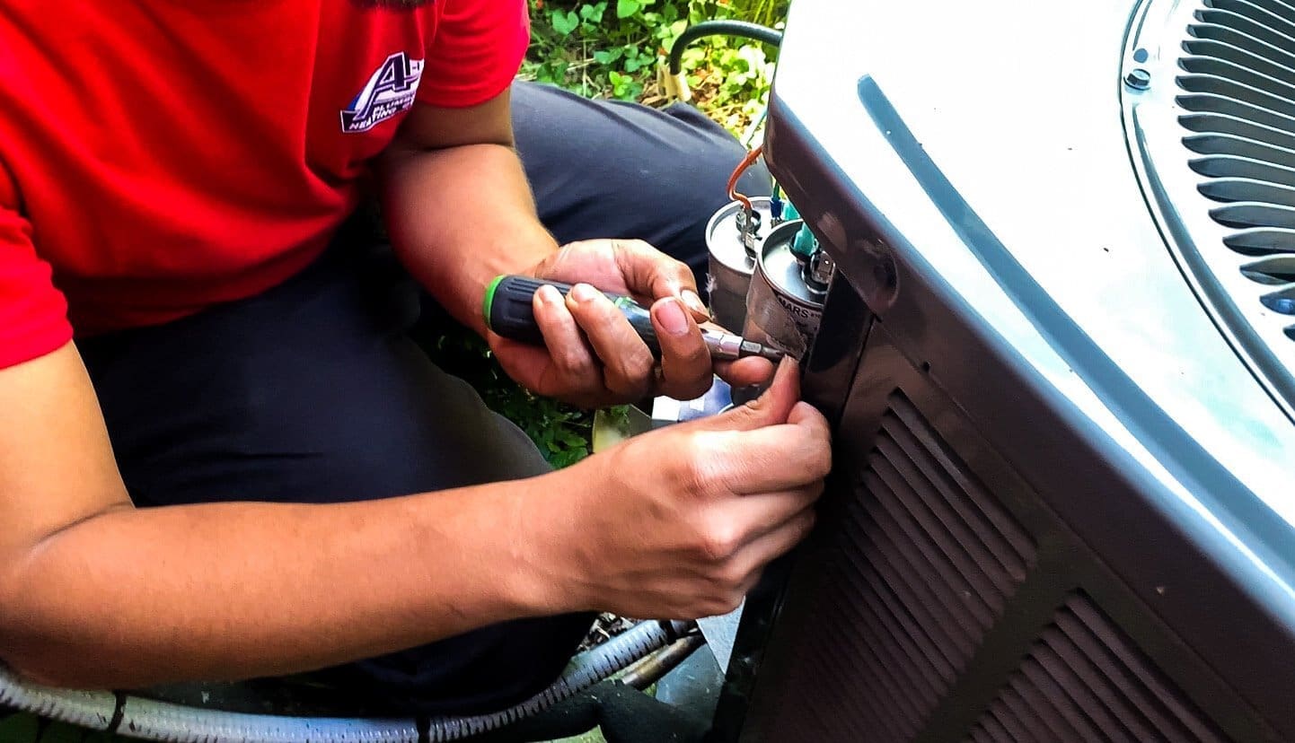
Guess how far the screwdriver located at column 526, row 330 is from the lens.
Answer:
88.7cm
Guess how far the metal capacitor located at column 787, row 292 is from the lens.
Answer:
77.2cm
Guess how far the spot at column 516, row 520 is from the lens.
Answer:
76.7cm
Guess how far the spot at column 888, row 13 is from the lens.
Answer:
66.3cm
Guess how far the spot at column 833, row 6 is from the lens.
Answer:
66.3cm
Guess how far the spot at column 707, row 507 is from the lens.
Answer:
70.4cm
